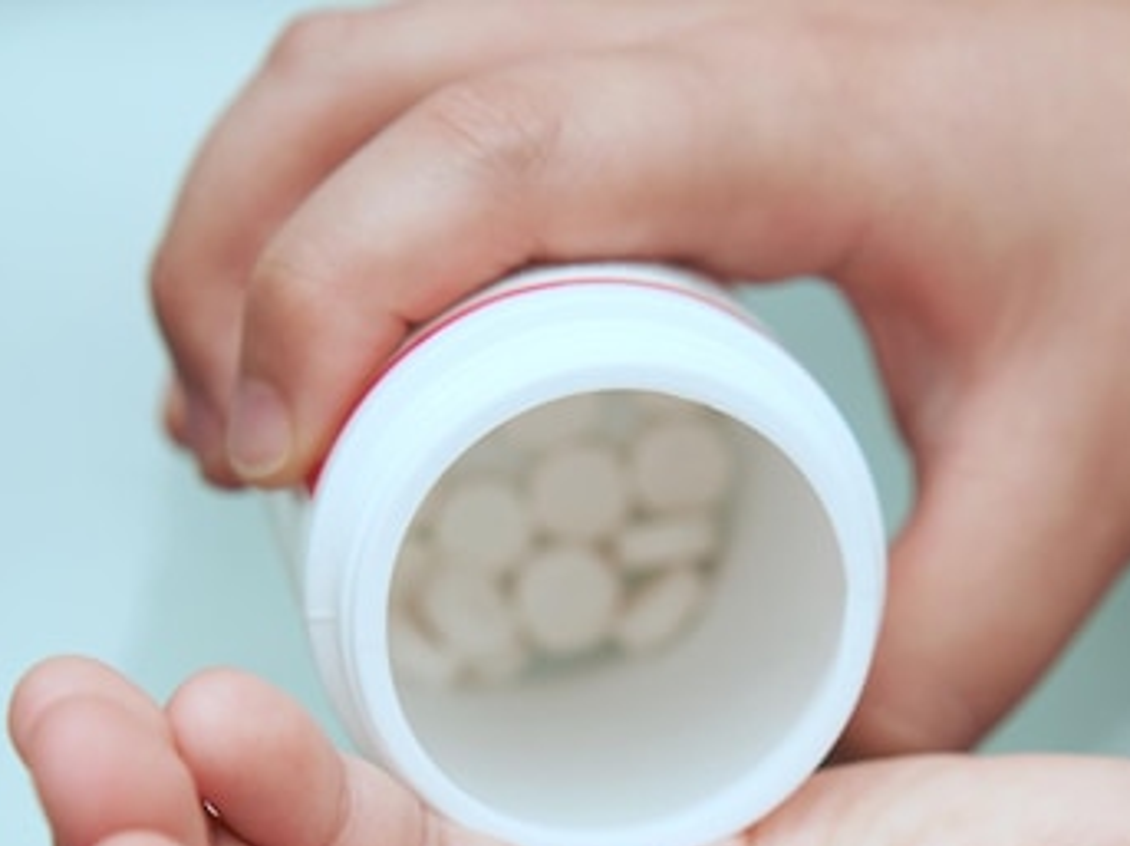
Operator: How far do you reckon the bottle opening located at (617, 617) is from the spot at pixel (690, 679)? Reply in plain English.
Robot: Straight-line distance, the bottle opening located at (617, 617) to the spot at pixel (690, 679): 1.0 cm.
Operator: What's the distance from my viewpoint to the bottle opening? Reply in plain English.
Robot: Measured from the camera, the bottle opening is 27.2 cm away.
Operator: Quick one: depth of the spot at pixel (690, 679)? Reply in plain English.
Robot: The spot at pixel (690, 679) has a depth from the camera of 26.5 cm.
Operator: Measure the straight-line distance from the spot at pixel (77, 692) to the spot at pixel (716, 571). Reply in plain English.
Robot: The distance of the spot at pixel (77, 692) from the spot at pixel (716, 571) is about 8.1 cm.
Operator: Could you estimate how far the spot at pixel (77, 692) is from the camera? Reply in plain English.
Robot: From where the picture was taken, the spot at pixel (77, 692) is about 20.4 cm away.
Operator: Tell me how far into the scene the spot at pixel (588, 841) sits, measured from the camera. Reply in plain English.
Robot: The scene depth at the spot at pixel (588, 841) is 24.6 cm.
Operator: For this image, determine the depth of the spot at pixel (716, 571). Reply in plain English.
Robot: Looking through the camera, the spot at pixel (716, 571) is about 27.1 cm away.
